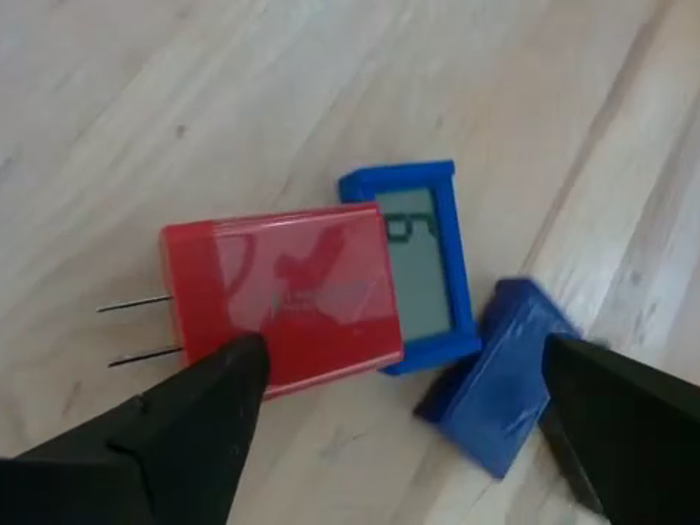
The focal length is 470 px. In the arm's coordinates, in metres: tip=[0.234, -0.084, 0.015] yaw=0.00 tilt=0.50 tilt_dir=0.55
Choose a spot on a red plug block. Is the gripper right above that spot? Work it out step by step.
Red plug block: pixel (283, 298)
Spot straight below the gripper: (389, 344)
Error right in the picture: about -0.026 m
Error up in the picture: about 0.013 m
Picture right, in the arm's axes = (cos(yaw), sin(yaw)) = (cos(0.00), sin(0.00)) = (1.000, 0.000)
Picture up, in the arm's axes = (-sin(yaw), cos(yaw)) = (0.000, 1.000)
Move = error right * picture right + error up * picture up = -0.026 * (1.000, 0.000) + 0.013 * (0.000, 1.000) = (-0.026, 0.013) m
Goal = tip + move = (0.234, -0.084) + (-0.026, 0.013) = (0.208, -0.071) m
Length of the move = sqrt((-0.026)^2 + 0.013^2) = 0.029 m
Lined up (within 0.02 m)? 0.029 >= 0.02, so no
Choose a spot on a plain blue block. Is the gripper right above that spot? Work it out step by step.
Plain blue block: pixel (492, 375)
Spot straight below the gripper: (389, 344)
Error right in the picture: about 0.047 m
Error up in the picture: about -0.020 m
Picture right, in the arm's axes = (cos(yaw), sin(yaw)) = (cos(0.00), sin(0.00)) = (1.000, 0.000)
Picture up, in the arm's axes = (-sin(yaw), cos(yaw)) = (0.000, 1.000)
Move = error right * picture right + error up * picture up = 0.047 * (1.000, 0.000) + (-0.020) * (0.000, 1.000) = (0.047, -0.020) m
Goal = tip + move = (0.234, -0.084) + (0.047, -0.020) = (0.281, -0.104) m
Length of the move = sqrt(0.047^2 + (-0.020)^2) = 0.051 m
Lined up (within 0.02 m)? 0.051 >= 0.02, so no
